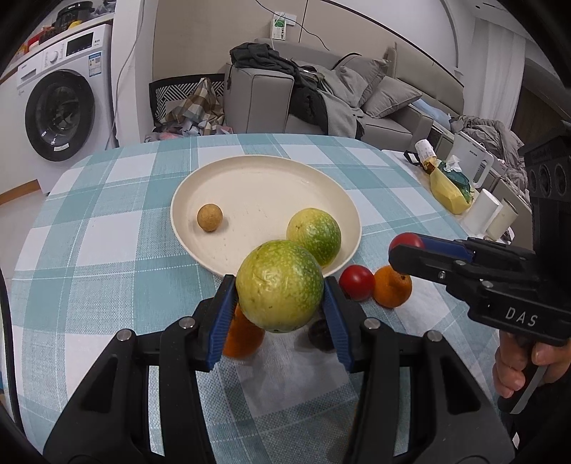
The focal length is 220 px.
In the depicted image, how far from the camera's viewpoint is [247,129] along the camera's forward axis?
3.292ft

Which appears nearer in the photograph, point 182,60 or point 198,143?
point 198,143

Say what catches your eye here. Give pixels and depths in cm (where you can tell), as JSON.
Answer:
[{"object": "small round brown fruit", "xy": [210, 217], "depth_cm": 22.6}, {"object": "small dark fruit", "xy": [320, 336], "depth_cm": 15.9}, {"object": "yellow bag", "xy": [446, 189], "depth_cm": 57.4}, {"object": "white kettle", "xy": [471, 164]}, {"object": "white washing machine", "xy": [61, 104]}, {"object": "cream plate", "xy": [200, 186], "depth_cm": 27.9}]

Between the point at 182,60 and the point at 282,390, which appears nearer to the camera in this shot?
the point at 282,390

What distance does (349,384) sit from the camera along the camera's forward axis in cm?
14.6

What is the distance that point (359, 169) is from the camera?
41.7 cm

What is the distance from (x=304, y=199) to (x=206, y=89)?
1.55m

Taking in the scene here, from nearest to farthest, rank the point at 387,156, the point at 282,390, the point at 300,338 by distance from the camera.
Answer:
the point at 282,390
the point at 300,338
the point at 387,156

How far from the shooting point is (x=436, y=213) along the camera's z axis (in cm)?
36.0

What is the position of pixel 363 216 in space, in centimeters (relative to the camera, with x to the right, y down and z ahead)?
(12.4, -1.2, 30.9)

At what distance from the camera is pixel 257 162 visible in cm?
33.0

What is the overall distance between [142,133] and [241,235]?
4.307 feet

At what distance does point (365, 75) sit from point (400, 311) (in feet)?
5.20

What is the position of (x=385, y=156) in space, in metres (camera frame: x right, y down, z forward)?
(0.279, -0.179, 0.514)

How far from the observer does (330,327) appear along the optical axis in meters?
0.09

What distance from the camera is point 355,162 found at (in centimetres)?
44.2

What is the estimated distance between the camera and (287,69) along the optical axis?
2.891ft

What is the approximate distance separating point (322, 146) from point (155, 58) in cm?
154.9
